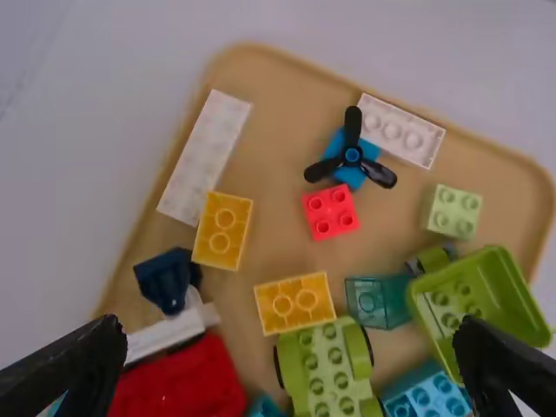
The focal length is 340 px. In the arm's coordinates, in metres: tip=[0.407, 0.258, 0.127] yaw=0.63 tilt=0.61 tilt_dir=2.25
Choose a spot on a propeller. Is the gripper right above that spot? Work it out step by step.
Propeller: pixel (353, 155)
Where the gripper would land: (294, 293)
Offset right in the image ≈ 0.040 m
Offset up in the image ≈ 0.089 m
Image right, in the arm's axes = (cos(yaw), sin(yaw)) = (cos(0.63), sin(0.63)) = (0.808, 0.589)
Image up, in the arm's axes = (-sin(yaw), cos(yaw)) = (-0.589, 0.808)
Move = offset right × image right + offset up × image up = 0.040 × (0.808, 0.589) + 0.089 × (-0.589, 0.808) = (-0.020, 0.095) m
Target = tip + move = (0.407, 0.258) + (-0.020, 0.095) = (0.387, 0.353) m
Length of the move = √((-0.020)² + 0.095²) = 0.097 m
Lined up (within 0.02 m)? 0.097 ≥ 0.02, so no
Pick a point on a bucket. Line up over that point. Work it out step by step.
Bucket: pixel (486, 291)
Where the gripper would land: (294, 293)
Offset right in the image ≈ 0.125 m
Offset up in the image ≈ 0.000 m
Image right, in the arm's axes = (cos(yaw), sin(yaw)) = (cos(0.63), sin(0.63)) = (0.808, 0.589)
Image up, in the arm's axes = (-sin(yaw), cos(yaw)) = (-0.589, 0.808)
Move = offset right × image right + offset up × image up = 0.125 × (0.808, 0.589) + 0.000 × (-0.589, 0.808) = (0.101, 0.074) m
Target = tip + move = (0.407, 0.258) + (0.101, 0.074) = (0.508, 0.332) m
Length of the move = √(0.101² + 0.074²) = 0.125 m
Already lined up (within 0.02 m)? 0.125 ≥ 0.02, so no
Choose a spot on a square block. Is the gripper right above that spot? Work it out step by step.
Square block: pixel (331, 212)
Where the gripper would land: (294, 293)
Offset right in the image ≈ 0.026 m
Offset up in the image ≈ 0.053 m
Image right, in the arm's axes = (cos(yaw), sin(yaw)) = (cos(0.63), sin(0.63)) = (0.808, 0.589)
Image up, in the arm's axes = (-sin(yaw), cos(yaw)) = (-0.589, 0.808)
Move = offset right × image right + offset up × image up = 0.026 × (0.808, 0.589) + 0.053 × (-0.589, 0.808) = (-0.010, 0.058) m
Target = tip + move = (0.407, 0.258) + (-0.010, 0.058) = (0.397, 0.316) m
Length of the move = √((-0.010)² + 0.058²) = 0.059 m
Lined up (within 0.02 m)? 0.059 ≥ 0.02, so no
